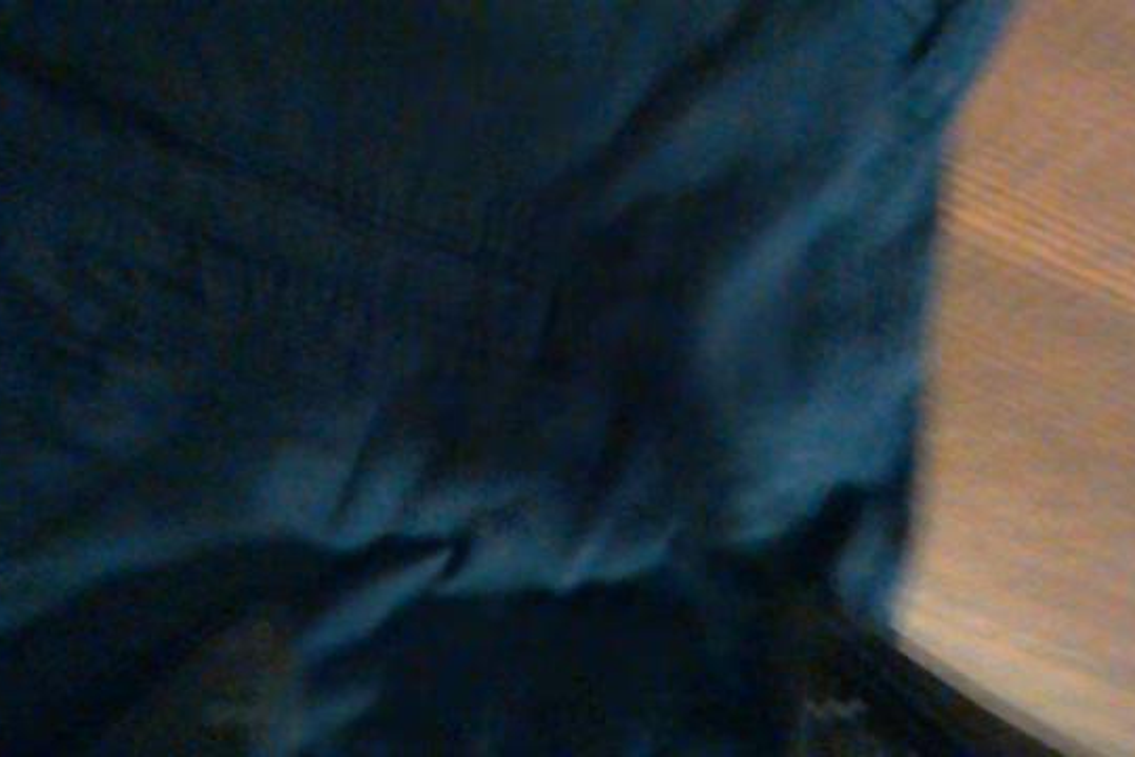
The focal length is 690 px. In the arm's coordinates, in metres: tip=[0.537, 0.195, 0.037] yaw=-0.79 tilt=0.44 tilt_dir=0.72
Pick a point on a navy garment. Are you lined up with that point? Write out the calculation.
Navy garment: at (396, 303)
Where the gripper would land: (530, 570)
Gap right in the image ≈ -0.023 m
Gap up in the image ≈ 0.045 m
Image right, in the arm's axes = (cos(yaw), sin(yaw)) = (cos(-0.79), sin(-0.79)) = (0.704, -0.710)
Image up, in the arm's axes = (-sin(yaw), cos(yaw)) = (0.710, 0.704)
Move = gap right × image right + gap up × image up = -0.023 × (0.704, -0.710) + 0.045 × (0.710, 0.704) = (0.016, 0.048) m
Target = tip + move = (0.537, 0.195) + (0.016, 0.048) = (0.553, 0.243) m
Length of the move = √(0.016² + 0.048²) = 0.051 m
Lined up (within 0.02 m)? 0.051 ≥ 0.02, so no
